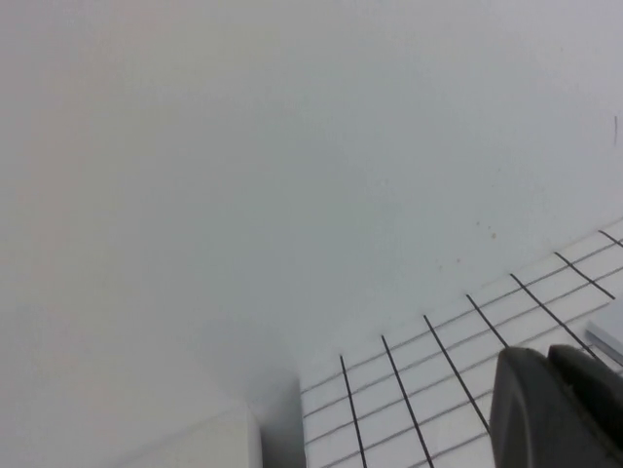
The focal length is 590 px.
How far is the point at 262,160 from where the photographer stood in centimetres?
51.9

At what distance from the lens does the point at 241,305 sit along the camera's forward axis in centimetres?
57.5

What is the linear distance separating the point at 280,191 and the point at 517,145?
231mm

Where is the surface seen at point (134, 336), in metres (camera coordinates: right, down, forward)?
(-0.166, 0.091, 0.567)

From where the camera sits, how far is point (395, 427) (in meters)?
0.487

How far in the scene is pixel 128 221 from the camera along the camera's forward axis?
1.710ft

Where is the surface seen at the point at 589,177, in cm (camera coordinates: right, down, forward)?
(27.9, -6.3, 58.7)

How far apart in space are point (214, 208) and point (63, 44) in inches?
6.92

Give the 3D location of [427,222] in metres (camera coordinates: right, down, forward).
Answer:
(0.118, -0.019, 0.576)

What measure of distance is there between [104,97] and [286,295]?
24.5 centimetres

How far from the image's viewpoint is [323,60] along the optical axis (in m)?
0.496

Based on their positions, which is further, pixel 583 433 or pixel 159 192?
pixel 159 192

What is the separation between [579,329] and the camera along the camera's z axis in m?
0.486

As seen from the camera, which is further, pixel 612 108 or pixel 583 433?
pixel 612 108

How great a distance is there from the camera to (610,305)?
49.3 cm

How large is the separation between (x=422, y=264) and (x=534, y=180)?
135 millimetres

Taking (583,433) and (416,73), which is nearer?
(583,433)

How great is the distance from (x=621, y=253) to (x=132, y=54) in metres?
0.464

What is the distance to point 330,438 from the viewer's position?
514mm

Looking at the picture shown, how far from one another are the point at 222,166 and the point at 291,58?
0.357 feet

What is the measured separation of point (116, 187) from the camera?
19.99 inches
